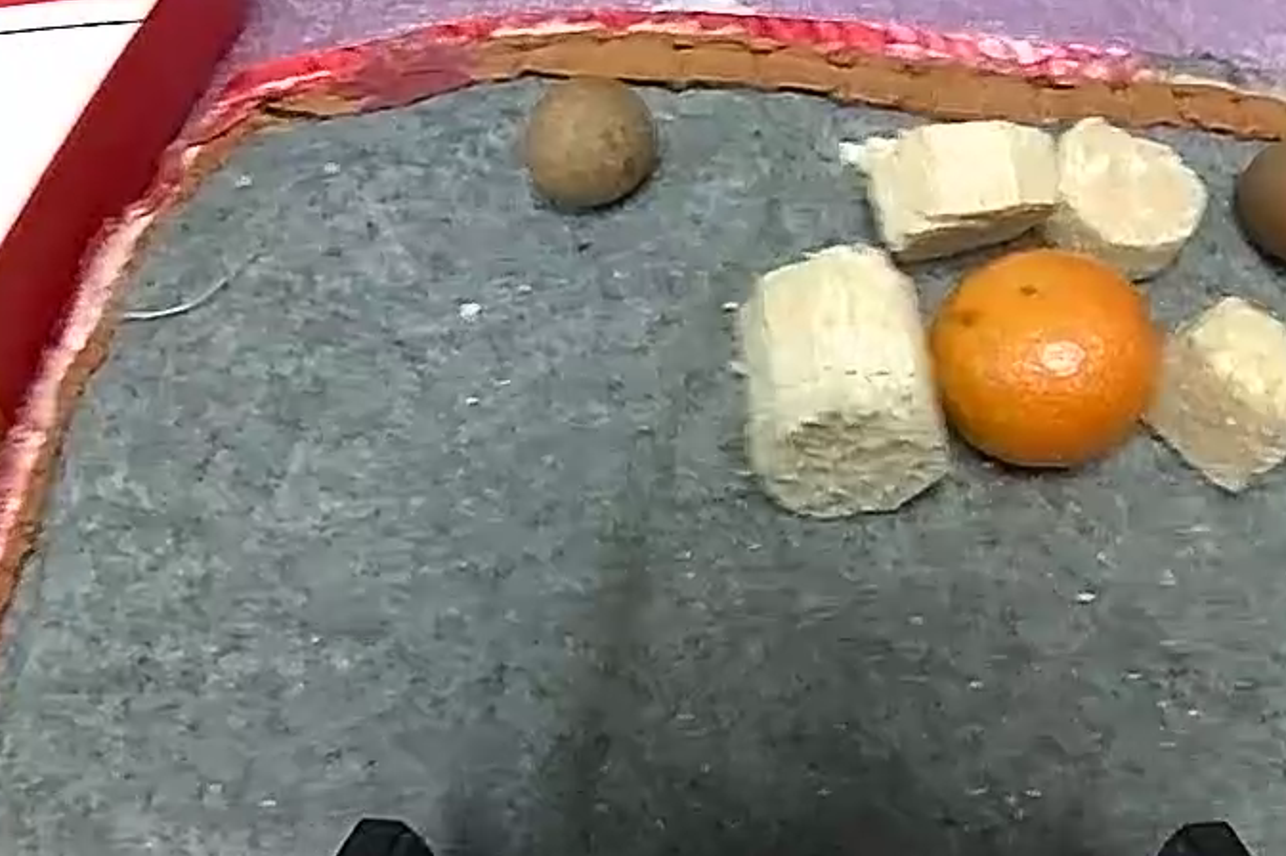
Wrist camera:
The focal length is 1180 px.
<question>Is the orange at (1048,341) skinnier than 1.6 centimetres?
[1] Yes
[2] No</question>
<answer>[2] No</answer>
<question>Which way sideways should the orange at (1048,341) move so that it sits halfway across the photo horizontally?
[1] left
[2] right</question>
<answer>[1] left</answer>
